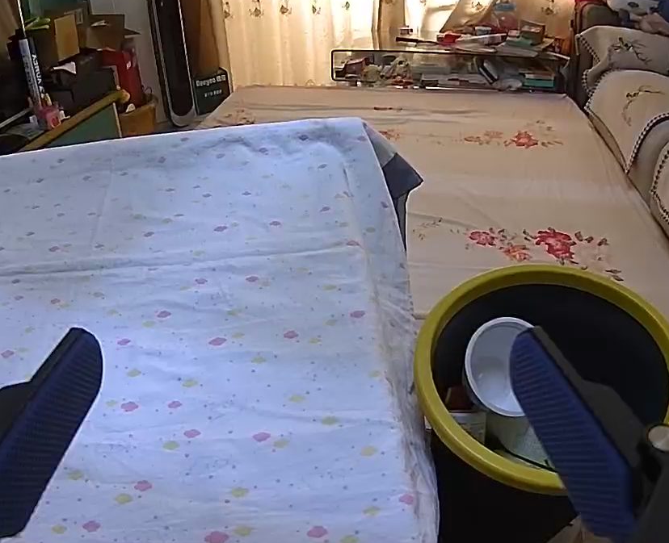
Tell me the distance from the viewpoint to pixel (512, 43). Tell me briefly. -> Looking through the camera, pixel (512, 43) is about 228 centimeters away.
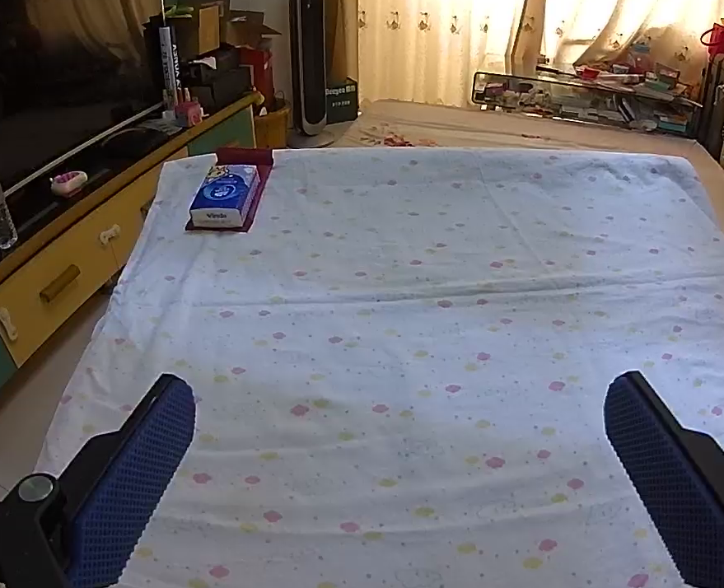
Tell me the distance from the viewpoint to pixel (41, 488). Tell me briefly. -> Looking through the camera, pixel (41, 488) is about 7 centimeters away.
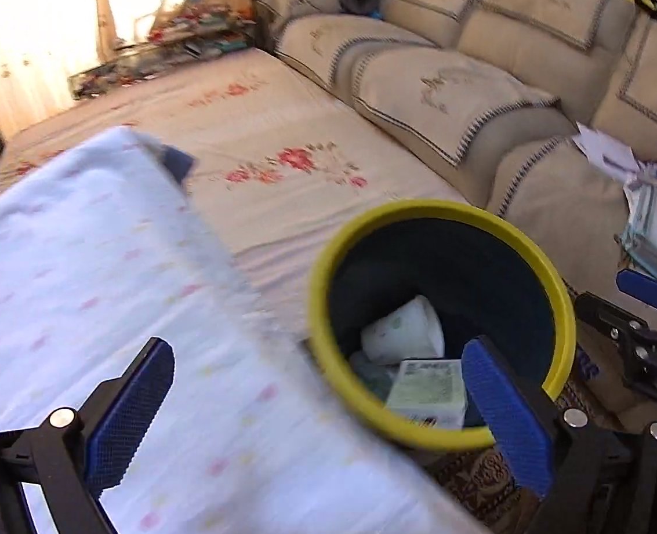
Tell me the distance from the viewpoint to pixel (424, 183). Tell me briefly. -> Looking through the camera, pixel (424, 183) is about 109 centimeters away.
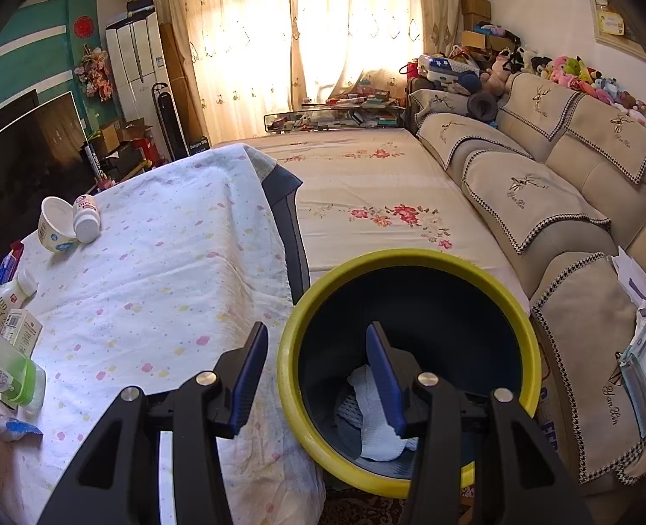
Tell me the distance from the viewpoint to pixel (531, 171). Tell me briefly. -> Looking through the camera, pixel (531, 171) is about 80 centimeters away.
